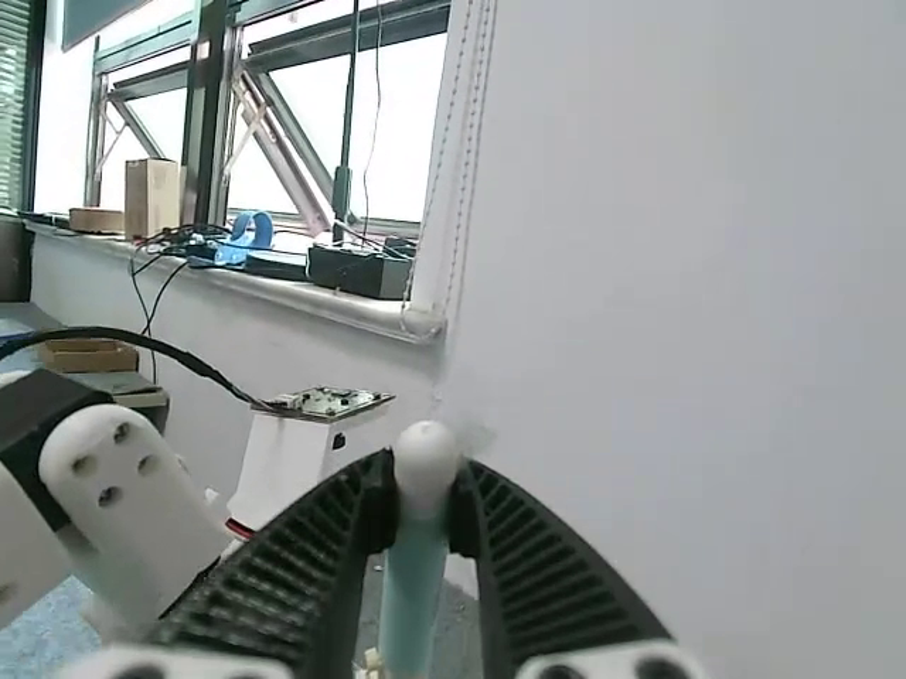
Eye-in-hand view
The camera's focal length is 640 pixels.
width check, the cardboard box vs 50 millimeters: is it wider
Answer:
yes
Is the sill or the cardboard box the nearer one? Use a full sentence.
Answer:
Looking at the sill and the cardboard box, what sits nearer the lens is the sill.
